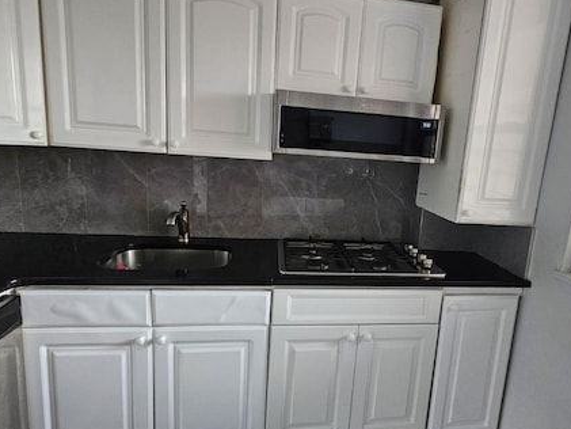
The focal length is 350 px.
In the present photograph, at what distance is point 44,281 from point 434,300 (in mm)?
1528

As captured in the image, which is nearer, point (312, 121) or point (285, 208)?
point (312, 121)

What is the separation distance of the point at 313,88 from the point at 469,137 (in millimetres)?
716

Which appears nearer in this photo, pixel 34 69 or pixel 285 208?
pixel 34 69

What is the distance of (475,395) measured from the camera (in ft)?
5.22

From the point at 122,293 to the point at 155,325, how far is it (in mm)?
172

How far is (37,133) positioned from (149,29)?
632 millimetres

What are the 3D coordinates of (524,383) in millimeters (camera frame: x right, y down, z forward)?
(1098, 775, 1487)

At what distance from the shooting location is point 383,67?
5.20 ft

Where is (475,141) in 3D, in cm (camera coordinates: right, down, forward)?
(82, -31, 141)

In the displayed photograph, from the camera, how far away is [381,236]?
2014 mm

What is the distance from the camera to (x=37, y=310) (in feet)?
4.66

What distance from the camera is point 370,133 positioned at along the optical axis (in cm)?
155

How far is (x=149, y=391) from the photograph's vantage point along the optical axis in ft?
4.94

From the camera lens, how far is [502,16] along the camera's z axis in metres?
1.31

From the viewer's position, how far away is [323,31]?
1550 millimetres

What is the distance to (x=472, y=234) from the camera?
1.93m

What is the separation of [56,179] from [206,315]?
1.12 meters

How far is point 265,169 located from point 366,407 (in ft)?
4.20

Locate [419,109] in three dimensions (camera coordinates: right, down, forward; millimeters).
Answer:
(611, -473, 1524)
